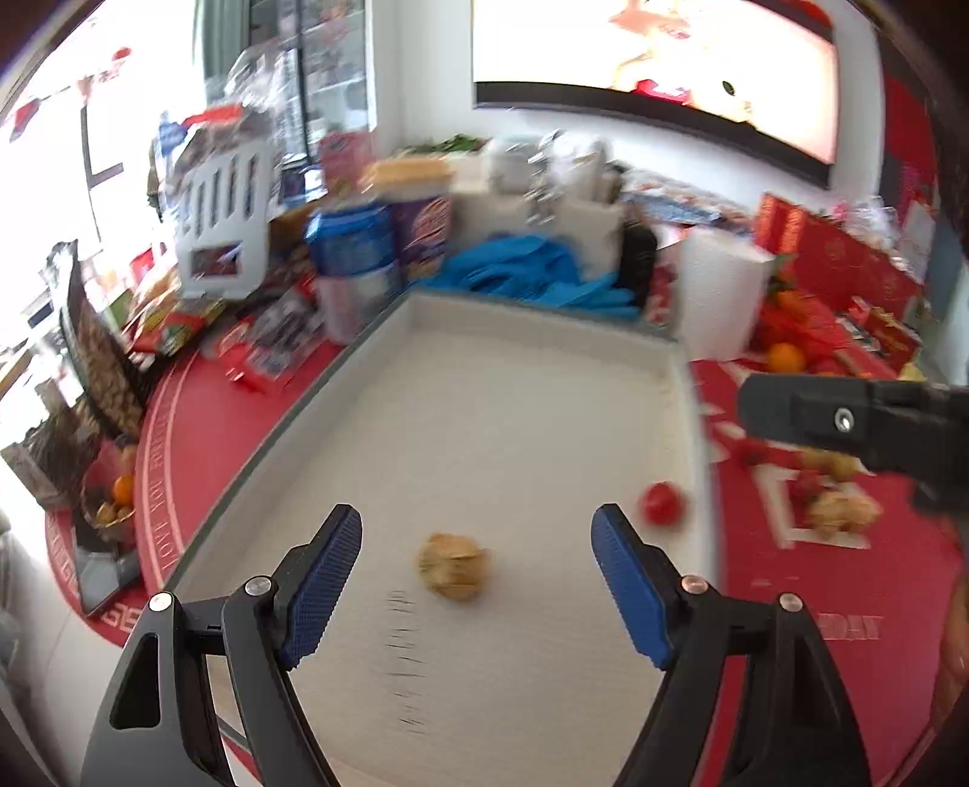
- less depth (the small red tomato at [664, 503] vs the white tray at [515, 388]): The small red tomato.
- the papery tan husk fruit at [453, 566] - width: 2.8 centimetres.
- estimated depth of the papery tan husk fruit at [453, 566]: 13.2 centimetres.
